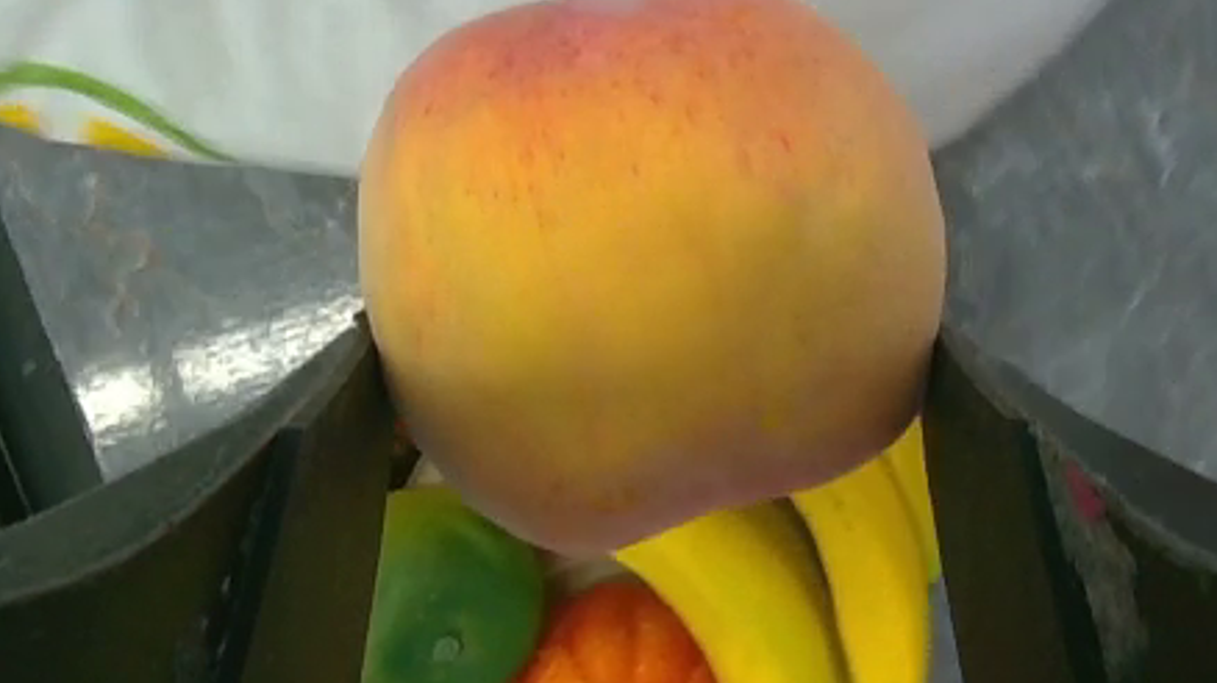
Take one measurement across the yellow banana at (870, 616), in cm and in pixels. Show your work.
True span ≈ 2.8 cm
Edge pixels: (837, 625), (928, 601)
Span in pixels = √((928 − 837)² + (625 − 601)²) = 94 px
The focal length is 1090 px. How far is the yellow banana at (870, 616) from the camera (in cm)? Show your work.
Distance = focal length × true span / span in pixels = 1090 × 2.8 / 94 = 32.5 cm
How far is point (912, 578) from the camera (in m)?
0.325
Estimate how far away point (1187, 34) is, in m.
0.404
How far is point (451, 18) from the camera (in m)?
0.187
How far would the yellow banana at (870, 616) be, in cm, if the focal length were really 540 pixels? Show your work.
Distance = focal length × true span / span in pixels = 540 × 2.8 / 94 = 16.1 cm
